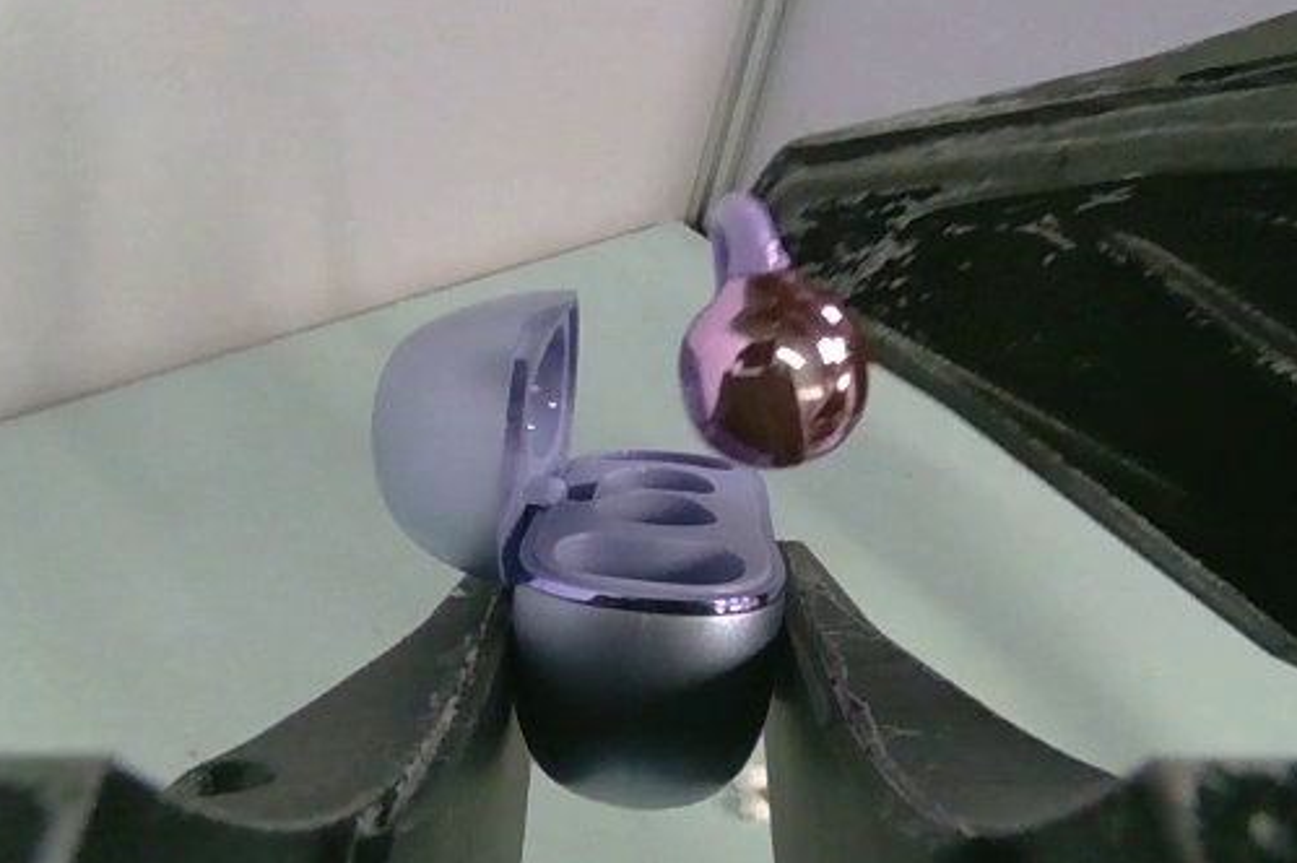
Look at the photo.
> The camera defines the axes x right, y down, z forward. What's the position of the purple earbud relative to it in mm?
(9, -5, 103)
